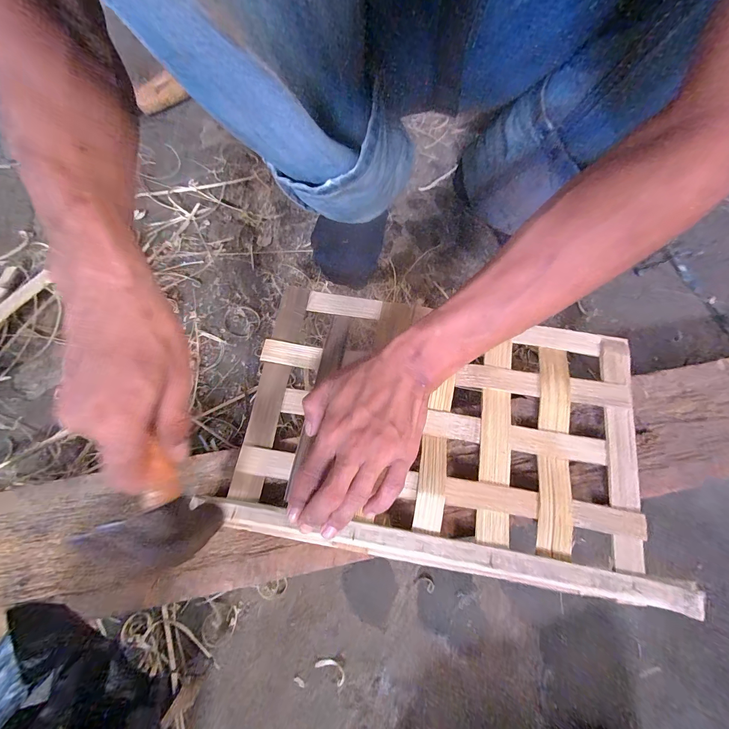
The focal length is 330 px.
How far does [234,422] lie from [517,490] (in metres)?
0.29

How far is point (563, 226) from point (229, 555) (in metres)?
0.35

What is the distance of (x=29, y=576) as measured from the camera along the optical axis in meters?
0.26

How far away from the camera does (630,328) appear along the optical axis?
0.42 m

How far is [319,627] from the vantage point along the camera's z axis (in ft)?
0.97

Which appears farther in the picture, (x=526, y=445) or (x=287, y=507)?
(x=526, y=445)

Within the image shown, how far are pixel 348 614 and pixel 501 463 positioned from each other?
19.7cm

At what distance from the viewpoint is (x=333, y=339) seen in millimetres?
333

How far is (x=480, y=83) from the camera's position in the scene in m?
0.35

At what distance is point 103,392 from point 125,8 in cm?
18.0

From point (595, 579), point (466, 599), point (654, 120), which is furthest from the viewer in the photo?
point (466, 599)

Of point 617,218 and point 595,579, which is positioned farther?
point 595,579

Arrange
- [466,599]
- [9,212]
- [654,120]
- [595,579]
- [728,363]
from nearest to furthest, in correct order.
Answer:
[654,120] → [595,579] → [466,599] → [728,363] → [9,212]

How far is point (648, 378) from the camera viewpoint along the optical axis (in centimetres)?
33.2

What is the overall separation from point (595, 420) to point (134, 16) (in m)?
0.43

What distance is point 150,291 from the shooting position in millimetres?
191

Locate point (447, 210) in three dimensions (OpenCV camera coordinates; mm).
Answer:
(120, -224, 473)

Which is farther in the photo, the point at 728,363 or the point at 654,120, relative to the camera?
the point at 728,363

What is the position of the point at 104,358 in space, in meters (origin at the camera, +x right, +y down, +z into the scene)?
(-0.141, -0.003, 0.176)

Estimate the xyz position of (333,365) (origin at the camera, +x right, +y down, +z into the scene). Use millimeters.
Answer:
(-31, 1, 325)

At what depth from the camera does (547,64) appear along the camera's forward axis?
30.5cm

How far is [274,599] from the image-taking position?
30.1 cm

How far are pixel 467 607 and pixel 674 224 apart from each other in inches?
13.33
